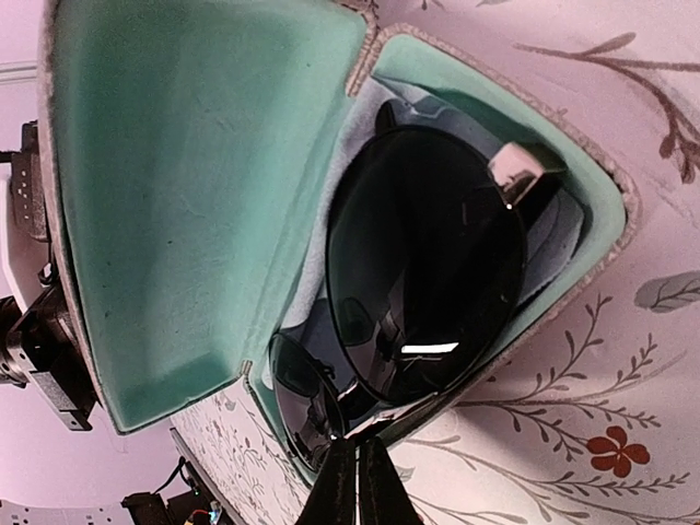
TCP approach offset of the case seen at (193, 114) (centimetres): 1.7
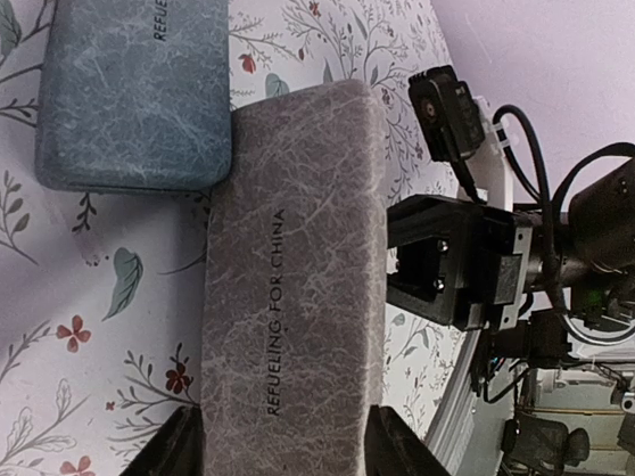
TCP approach offset of the blue-grey case seen at (134, 119) (centimetres): 4.9
